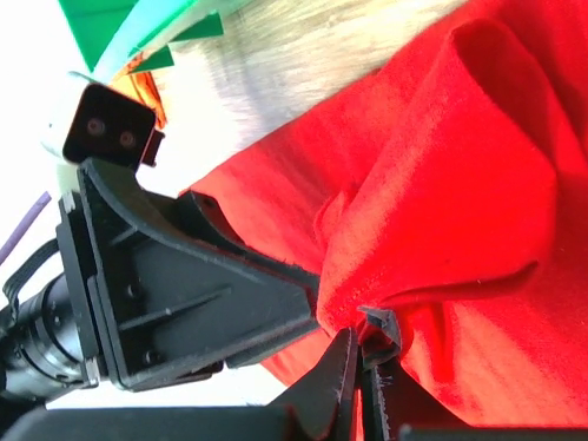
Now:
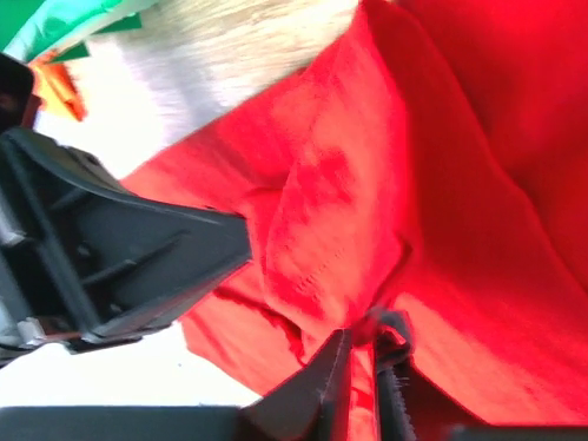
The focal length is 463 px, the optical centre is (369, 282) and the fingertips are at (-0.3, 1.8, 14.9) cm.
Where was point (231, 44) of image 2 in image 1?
[306, 48]
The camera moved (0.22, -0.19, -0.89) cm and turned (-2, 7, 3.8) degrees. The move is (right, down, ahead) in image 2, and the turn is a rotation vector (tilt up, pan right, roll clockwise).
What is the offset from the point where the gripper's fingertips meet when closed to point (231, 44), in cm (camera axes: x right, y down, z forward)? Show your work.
In image 1: (306, 48)
Lens distortion: small
Corrected for the turn = (306, 48) rotated by (2, -7, -3.8) degrees = (229, 27)
Shift in y = 27 - 44 = -17 px
Pixels from centre = 27 - 282 = -255 px
Depth = (focal length * move down - pixels from centre * move ahead) / shift = (463 * (-0.19) - (-255) * (-0.89)) / (-17) = (-87.97 - 226.95) / (-17) = -314.92 / (-17) = 18.5 cm
Right of the camera = (x - centre x) * depth / focal length = (231 - 369) * 18.5 / 463 = -5.5 cm
Down from the camera = (y - centre y) * depth / focal length = (44 - 282) * 18.5 / 463 = -9.5 cm
From the fingertips = (right, down, depth) - fingertips = (-5.5, -9.5, 18.5) - (-0.3, 1.8, 14.9) = (-5.2, -11.3, 3.6) cm
Would closing now pinch that exact spot? no
